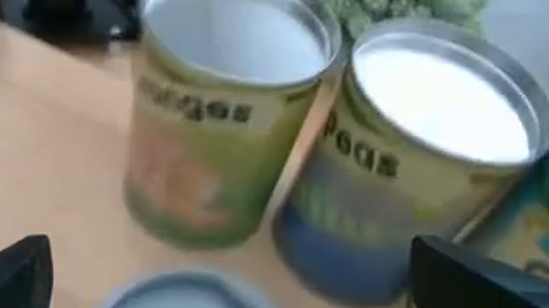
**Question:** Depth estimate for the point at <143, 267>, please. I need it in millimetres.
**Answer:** 224 millimetres.

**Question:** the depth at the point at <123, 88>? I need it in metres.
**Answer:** 0.29 metres.

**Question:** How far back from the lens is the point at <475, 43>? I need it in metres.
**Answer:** 0.21 metres.

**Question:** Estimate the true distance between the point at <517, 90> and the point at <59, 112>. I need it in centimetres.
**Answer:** 20 centimetres.

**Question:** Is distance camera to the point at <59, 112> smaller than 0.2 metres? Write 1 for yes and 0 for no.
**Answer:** 0

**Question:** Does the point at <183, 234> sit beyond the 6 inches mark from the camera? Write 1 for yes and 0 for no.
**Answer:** 1

